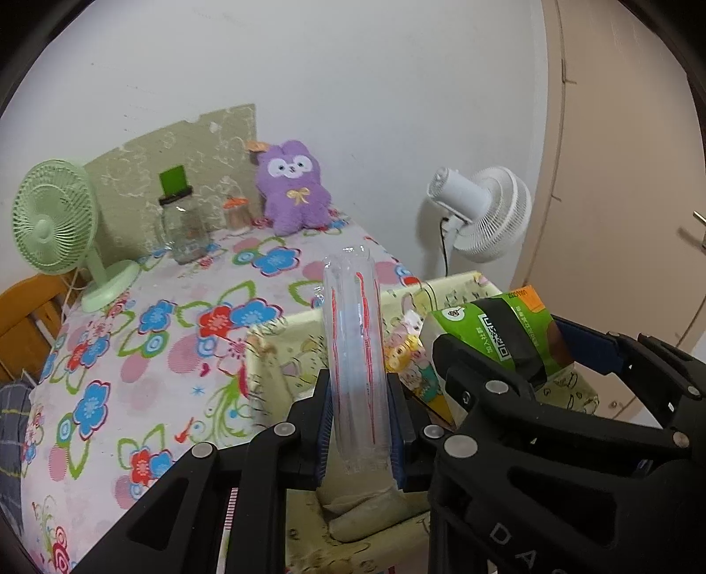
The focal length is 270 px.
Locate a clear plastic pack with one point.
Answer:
[353,336]

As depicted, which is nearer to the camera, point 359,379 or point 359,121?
point 359,379

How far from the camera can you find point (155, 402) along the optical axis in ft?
0.737

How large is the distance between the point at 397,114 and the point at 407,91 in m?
0.077

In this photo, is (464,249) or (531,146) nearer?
(464,249)

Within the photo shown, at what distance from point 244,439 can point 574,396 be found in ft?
0.858

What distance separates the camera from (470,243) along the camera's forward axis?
0.652 m

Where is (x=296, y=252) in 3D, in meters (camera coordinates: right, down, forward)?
(-0.102, -0.096, 0.452)

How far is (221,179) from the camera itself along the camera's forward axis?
19.99 inches

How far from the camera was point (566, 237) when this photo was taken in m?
0.815

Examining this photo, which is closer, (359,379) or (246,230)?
(359,379)

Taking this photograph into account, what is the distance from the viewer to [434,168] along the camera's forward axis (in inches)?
27.95

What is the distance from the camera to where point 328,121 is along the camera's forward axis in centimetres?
52.4

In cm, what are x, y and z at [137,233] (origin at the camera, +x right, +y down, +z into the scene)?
(-51.9, -17.7, 47.0)

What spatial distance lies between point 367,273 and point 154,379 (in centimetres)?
29.0

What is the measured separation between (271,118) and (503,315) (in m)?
0.607

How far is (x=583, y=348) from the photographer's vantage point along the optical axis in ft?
0.327

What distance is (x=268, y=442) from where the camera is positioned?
2.73 inches
